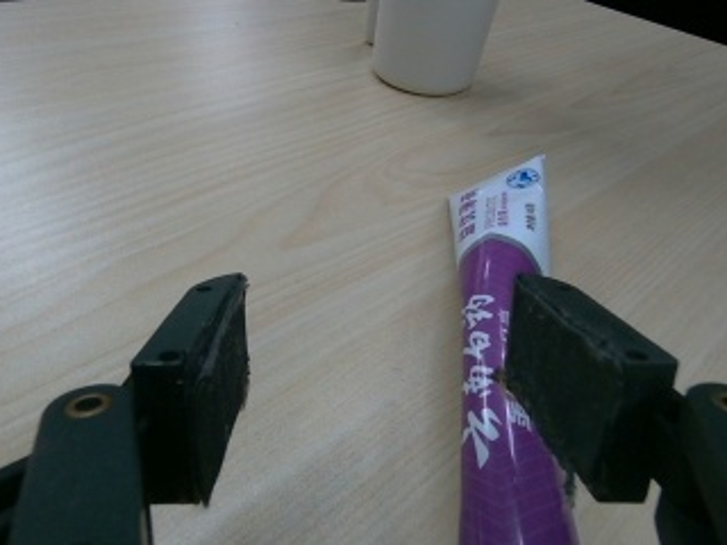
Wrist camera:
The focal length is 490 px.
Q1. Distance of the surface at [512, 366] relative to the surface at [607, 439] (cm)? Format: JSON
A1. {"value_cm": 2.8}

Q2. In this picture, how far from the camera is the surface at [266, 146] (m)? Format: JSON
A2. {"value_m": 0.252}

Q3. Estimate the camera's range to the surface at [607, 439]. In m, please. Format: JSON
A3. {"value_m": 0.070}

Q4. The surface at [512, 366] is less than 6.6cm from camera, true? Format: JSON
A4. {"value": false}

